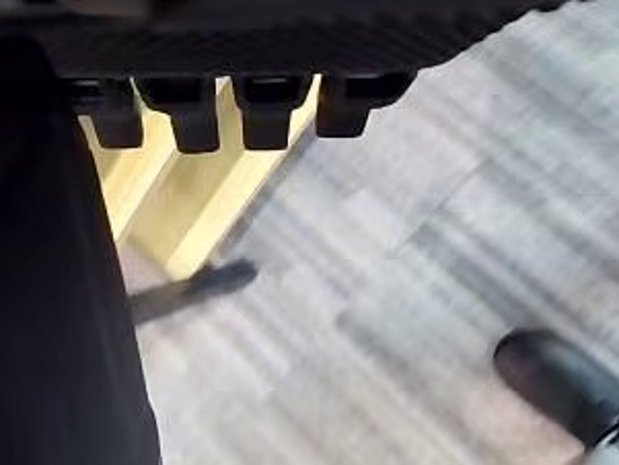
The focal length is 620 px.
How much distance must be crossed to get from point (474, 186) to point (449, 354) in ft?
0.53

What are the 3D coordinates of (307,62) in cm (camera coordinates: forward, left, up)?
(6.8, 0.0, 1.9)

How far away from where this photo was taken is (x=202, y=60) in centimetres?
6.3

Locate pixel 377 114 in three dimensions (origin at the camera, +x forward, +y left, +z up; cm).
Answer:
(61.4, -6.4, 11.4)

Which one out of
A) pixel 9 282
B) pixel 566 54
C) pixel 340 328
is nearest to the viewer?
pixel 9 282

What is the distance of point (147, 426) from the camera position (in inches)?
2.65

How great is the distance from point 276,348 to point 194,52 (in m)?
0.63

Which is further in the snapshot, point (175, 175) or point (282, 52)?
point (175, 175)

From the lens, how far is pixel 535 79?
571mm

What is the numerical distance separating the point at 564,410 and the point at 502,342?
7.2 cm

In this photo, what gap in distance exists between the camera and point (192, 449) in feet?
2.38

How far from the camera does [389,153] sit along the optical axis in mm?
616

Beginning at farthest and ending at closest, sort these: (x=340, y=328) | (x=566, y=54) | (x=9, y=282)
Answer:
(x=340, y=328), (x=566, y=54), (x=9, y=282)

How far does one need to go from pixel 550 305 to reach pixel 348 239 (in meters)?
0.19

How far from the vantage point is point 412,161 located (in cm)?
60.9

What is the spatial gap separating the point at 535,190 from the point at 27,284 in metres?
0.58

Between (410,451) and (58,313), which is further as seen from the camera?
(410,451)

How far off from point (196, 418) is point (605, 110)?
518 mm

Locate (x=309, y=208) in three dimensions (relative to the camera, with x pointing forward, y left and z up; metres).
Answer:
(0.647, 0.000, 0.024)

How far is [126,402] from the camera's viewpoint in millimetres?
62

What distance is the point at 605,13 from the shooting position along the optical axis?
55.0 centimetres

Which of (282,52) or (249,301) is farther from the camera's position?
(249,301)

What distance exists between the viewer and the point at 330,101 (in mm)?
117
